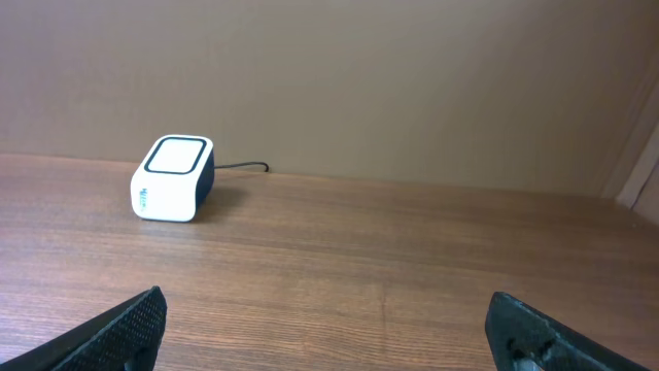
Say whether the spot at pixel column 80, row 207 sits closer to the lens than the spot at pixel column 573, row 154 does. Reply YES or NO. YES
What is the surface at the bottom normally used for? It looks like a tabletop, which is normally used for putting things on.
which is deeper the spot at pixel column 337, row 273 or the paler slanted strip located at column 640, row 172 the paler slanted strip located at column 640, row 172
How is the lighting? The lighting is soft and somewhat dim, especially toward the right.
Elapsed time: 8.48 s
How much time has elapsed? 8.48 s
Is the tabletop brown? Yes, the tabletop is brown.
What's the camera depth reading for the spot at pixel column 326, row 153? about 0.625 m
